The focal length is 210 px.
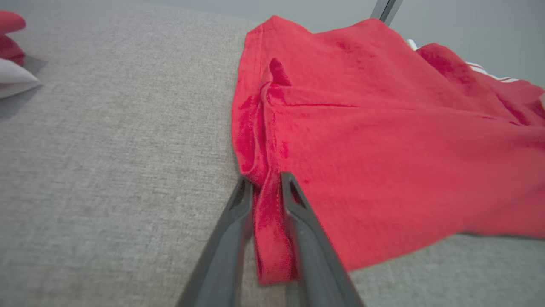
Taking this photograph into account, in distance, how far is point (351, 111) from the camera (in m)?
0.139

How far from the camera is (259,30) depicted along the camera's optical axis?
0.198m

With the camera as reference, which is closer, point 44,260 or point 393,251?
point 44,260

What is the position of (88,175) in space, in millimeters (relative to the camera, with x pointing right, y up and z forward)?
(-83, -5, 91)

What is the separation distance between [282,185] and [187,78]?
109 millimetres

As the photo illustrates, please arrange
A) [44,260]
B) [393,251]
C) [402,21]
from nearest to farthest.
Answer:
[44,260] < [393,251] < [402,21]

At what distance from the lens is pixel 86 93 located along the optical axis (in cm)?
12.1

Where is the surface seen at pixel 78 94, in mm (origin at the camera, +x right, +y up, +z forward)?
(-117, 41, 120)

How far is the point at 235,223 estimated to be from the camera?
0.238 feet

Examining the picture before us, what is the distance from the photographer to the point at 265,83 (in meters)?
0.142

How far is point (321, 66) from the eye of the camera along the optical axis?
0.171 meters

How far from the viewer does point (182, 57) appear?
0.533 feet

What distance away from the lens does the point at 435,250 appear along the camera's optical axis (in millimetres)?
98

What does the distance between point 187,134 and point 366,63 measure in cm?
15.9

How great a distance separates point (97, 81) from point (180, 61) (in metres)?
0.057

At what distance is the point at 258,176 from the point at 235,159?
0.018m

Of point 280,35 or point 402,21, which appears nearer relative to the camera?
point 280,35

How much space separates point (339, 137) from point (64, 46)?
0.216 m

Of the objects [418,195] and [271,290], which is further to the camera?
[418,195]

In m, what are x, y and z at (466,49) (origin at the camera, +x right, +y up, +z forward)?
(0.568, 0.335, 0.585)

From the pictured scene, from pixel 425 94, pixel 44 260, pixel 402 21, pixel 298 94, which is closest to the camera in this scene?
pixel 44 260

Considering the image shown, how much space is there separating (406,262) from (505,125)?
0.151 m

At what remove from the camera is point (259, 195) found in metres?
0.095
